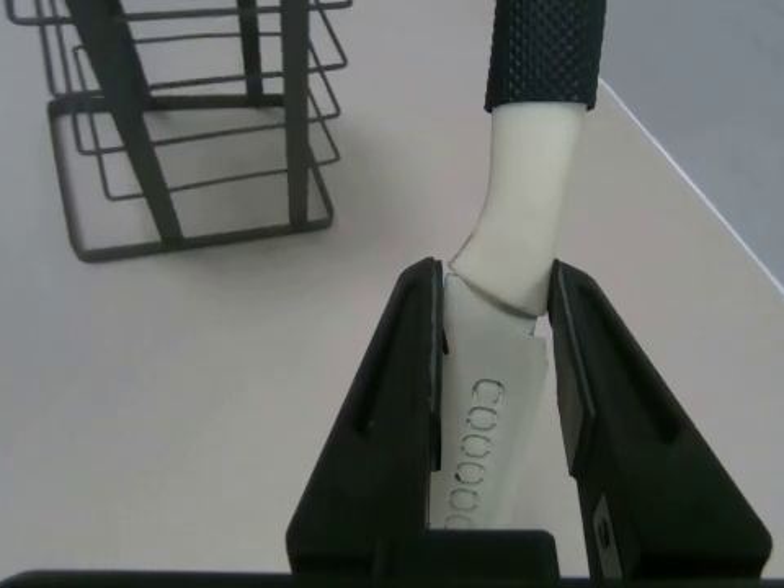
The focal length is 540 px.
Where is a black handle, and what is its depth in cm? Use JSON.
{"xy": [546, 51], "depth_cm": 10.6}
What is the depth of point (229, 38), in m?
0.47
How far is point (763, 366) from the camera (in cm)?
50.1
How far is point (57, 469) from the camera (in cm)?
27.5
